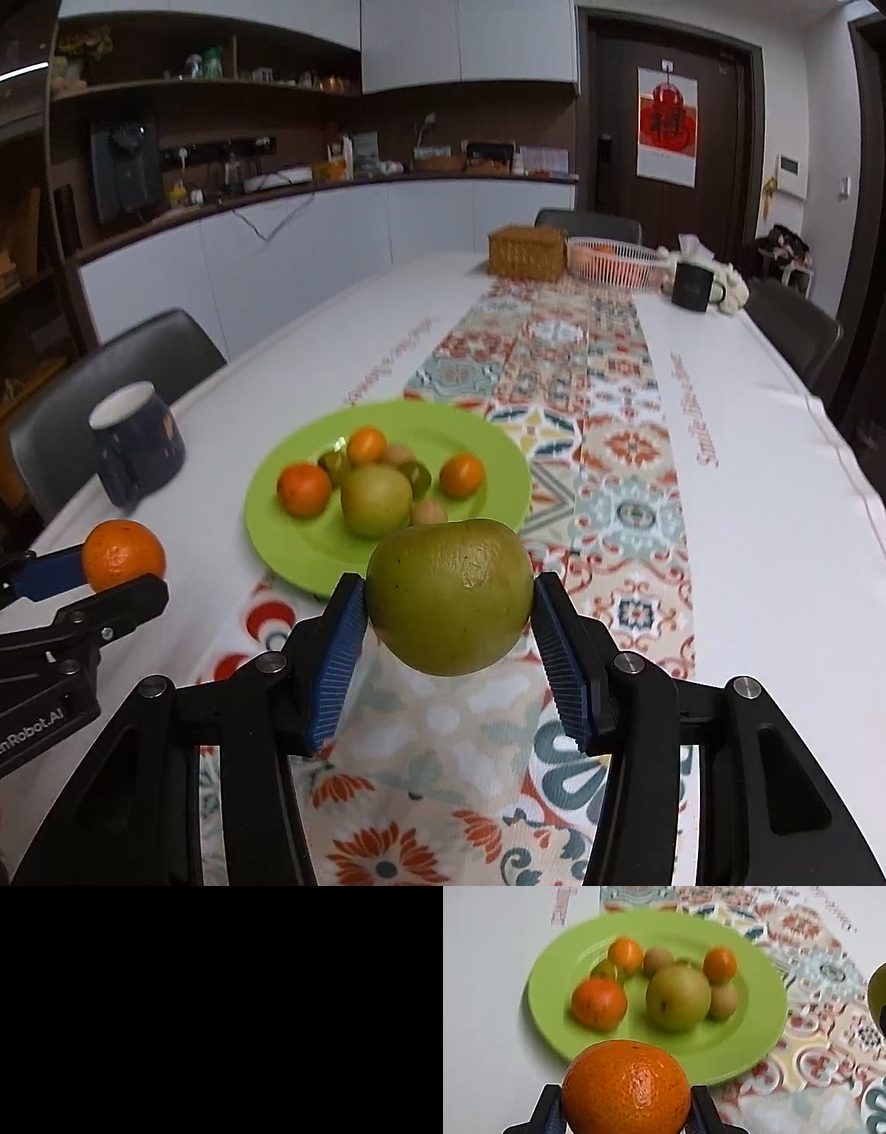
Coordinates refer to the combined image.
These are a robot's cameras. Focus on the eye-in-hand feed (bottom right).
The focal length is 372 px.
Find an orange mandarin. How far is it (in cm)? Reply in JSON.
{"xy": [627, 1098], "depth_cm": 10.0}
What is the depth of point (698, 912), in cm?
43.4
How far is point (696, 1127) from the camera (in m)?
0.099
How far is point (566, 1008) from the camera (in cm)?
29.6
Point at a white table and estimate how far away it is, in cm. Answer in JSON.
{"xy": [460, 930], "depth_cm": 40.8}
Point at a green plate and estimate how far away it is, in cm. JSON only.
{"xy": [569, 1038], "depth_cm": 26.9}
